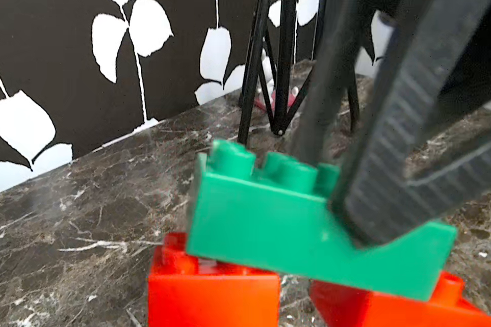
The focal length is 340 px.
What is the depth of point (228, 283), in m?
0.079
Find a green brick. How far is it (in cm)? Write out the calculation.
Pixel: (262, 222)
Edge pixels: (309, 277), (332, 166)
Apparent size = √((332 - 309)² + (277 - 166)²) = 113 px
Actual size ≈ 2.6 cm
Distance from the camera = focal length · actual size / apparent size = 340 · 2.6 / 113 = 7.8 cm
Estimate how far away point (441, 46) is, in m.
0.063
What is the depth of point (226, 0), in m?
0.613
